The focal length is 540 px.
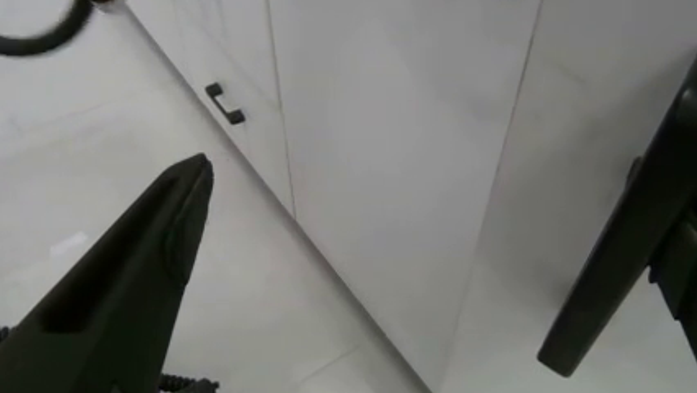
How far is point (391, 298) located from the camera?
2.209 ft

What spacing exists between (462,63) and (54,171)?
97.0cm

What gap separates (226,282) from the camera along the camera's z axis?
0.883 m

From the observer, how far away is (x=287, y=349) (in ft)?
2.620

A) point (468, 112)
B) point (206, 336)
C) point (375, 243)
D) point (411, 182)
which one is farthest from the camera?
point (206, 336)

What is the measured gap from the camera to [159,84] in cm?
122.8

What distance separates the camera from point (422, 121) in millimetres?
437

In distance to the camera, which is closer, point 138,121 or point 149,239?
point 149,239

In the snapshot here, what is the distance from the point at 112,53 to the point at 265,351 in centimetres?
91.1

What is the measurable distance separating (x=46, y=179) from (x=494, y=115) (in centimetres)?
99.4

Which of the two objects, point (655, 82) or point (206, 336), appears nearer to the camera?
point (655, 82)

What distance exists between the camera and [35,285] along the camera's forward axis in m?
0.929

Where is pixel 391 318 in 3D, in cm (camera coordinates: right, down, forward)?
(5.8, 16.3, 71.5)

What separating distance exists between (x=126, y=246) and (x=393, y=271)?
1.788 ft

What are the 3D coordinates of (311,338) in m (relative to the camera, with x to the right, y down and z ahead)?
(-0.055, 0.212, 0.807)

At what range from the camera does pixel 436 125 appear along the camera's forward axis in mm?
419

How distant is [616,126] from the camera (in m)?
0.259

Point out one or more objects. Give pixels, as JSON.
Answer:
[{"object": "handle", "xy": [648, 202]}]
